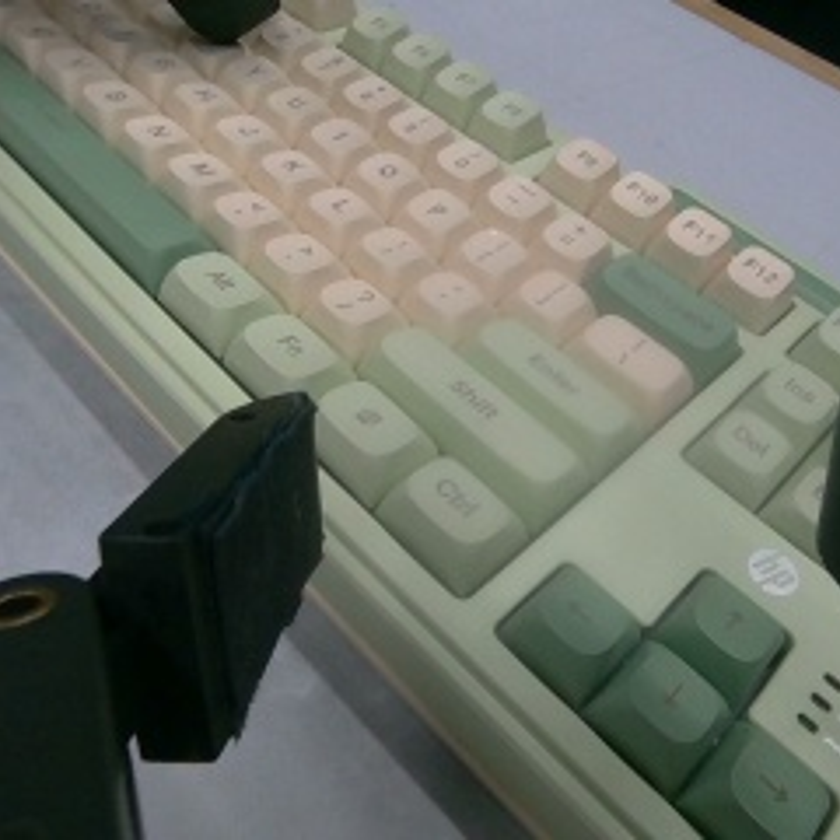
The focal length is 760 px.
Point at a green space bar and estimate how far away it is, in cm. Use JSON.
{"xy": [127, 215], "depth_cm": 16.7}
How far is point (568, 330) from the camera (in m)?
0.172
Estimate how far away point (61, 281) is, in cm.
16.4
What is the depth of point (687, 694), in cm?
11.9
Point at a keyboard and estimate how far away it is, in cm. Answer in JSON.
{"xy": [295, 215], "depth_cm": 18.3}
